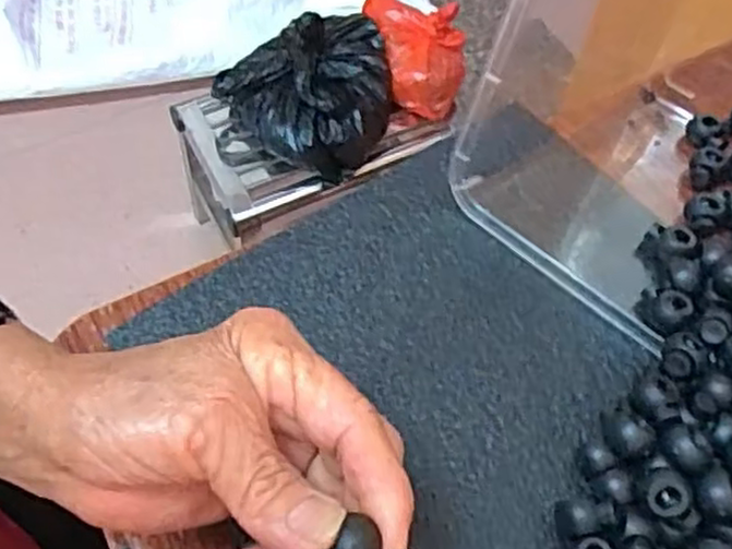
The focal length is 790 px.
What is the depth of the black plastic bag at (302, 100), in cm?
85.9
